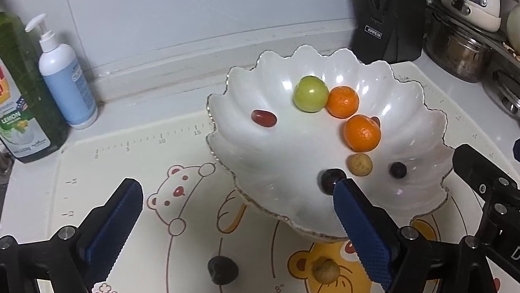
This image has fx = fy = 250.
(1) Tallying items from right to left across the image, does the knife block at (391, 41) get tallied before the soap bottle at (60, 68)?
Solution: yes
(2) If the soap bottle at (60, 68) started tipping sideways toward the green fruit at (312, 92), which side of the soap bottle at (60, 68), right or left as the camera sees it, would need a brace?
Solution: right
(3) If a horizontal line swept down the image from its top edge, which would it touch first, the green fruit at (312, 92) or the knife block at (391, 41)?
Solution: the knife block
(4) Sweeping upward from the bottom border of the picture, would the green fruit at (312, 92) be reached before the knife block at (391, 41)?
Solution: yes
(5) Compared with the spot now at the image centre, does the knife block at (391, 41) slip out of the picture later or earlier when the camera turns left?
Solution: earlier
